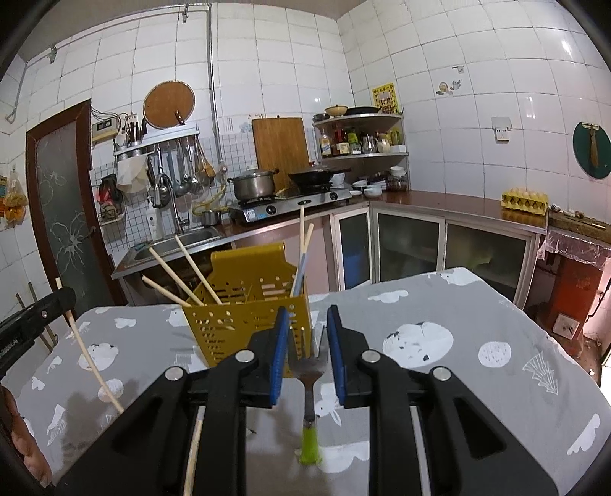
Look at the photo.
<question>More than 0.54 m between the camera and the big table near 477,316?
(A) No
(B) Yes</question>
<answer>A</answer>
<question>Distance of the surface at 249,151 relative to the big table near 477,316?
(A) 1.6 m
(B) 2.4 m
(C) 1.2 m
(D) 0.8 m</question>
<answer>A</answer>
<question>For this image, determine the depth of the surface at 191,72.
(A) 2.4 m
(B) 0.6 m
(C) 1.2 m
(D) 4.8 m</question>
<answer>C</answer>
